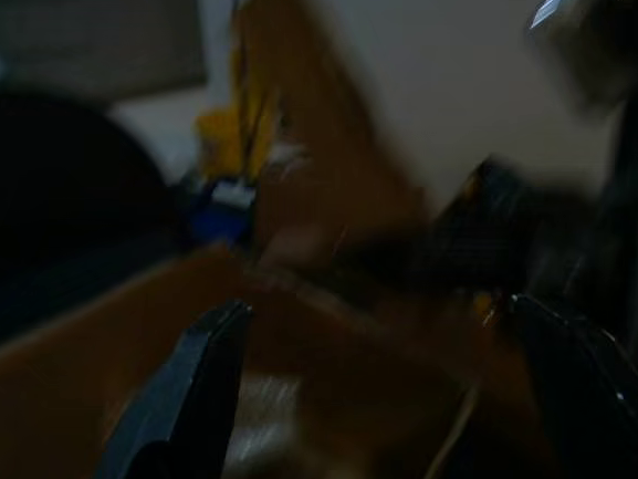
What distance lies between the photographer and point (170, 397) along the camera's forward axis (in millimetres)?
72

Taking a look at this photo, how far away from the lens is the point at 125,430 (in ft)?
0.224

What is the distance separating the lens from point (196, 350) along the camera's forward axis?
3.22 inches

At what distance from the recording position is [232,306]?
9.6cm

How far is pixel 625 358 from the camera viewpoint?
0.244ft

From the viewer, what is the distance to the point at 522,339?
0.101 metres

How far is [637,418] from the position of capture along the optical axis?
6.5 cm
